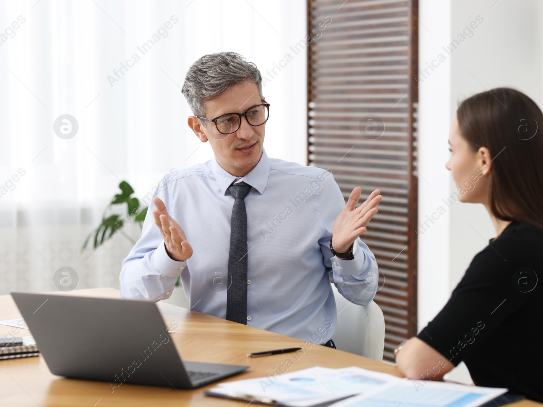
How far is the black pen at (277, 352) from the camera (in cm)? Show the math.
Edges: (247, 355), (301, 348)
True span across the line of sight ~ 11.3 cm
Span in pixels = sqrt((301 - 247)**2 + (355 - 348)**2) = 54 px
Focal length ~ 1420 px
Depth = focal length * true span / span in pixels = 1420 * 11.3 / 54 = 297.1 cm
